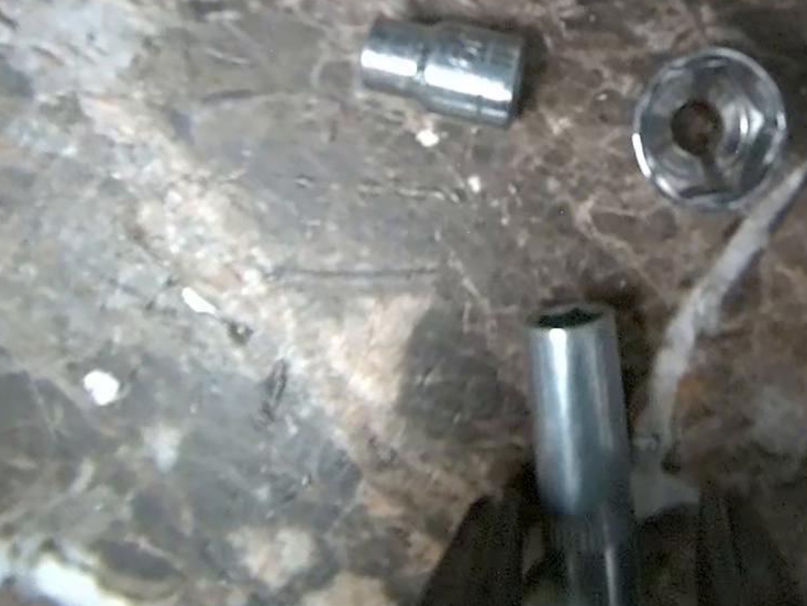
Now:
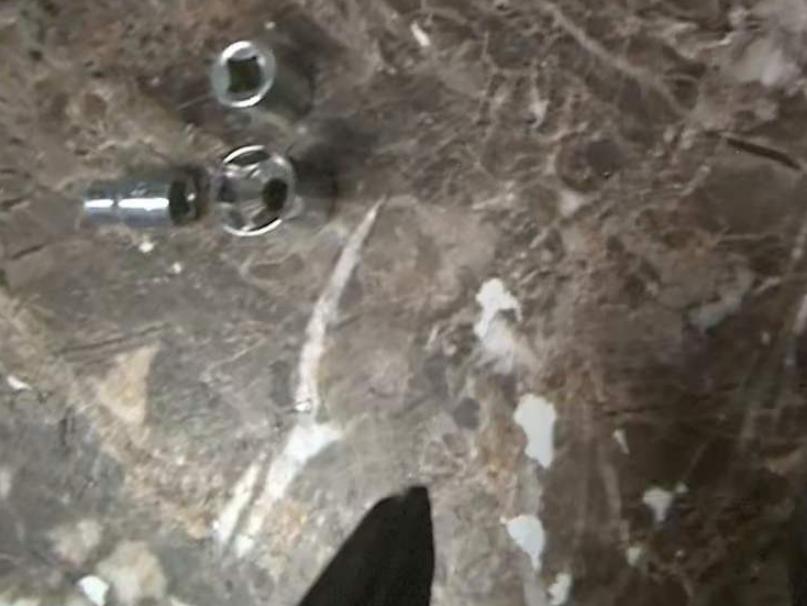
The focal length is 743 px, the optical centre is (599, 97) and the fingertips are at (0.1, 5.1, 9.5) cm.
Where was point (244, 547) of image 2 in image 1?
out of view
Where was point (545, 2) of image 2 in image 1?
out of view
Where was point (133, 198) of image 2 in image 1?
[453, 70]
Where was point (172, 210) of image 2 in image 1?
[513, 105]
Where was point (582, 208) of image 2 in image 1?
out of view
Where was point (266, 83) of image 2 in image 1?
out of view
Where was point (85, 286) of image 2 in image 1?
[321, 176]
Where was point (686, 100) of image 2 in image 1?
out of view
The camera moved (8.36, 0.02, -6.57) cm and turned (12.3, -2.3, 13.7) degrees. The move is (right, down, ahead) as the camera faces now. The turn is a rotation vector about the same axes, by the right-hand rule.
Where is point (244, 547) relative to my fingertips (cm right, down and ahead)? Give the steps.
Match in image 1: out of view, so can't triangulate
Depth by eye ≈ 14.8 cm
Right of the camera ≈ -7.1 cm
Down from the camera ≈ 8.4 cm
From the fingertips = (right, down, depth) − fingertips = (-7.1, 8.4, 14.8) − (0.1, 5.1, 9.5) = (-7.2, 3.3, 5.3) cm
Between the fingers? no
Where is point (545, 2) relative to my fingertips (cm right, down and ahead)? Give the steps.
Match in image 1: out of view, so can't triangulate
Depth by eye ≈ 16.9 cm
Right of the camera ≈ -1.2 cm
Down from the camera ≈ -2.0 cm
From the fingertips = (right, down, depth) − fingertips = (-1.2, -2.0, 16.9) − (0.1, 5.1, 9.5) = (-1.3, -7.1, 7.4) cm
Between the fingers? no
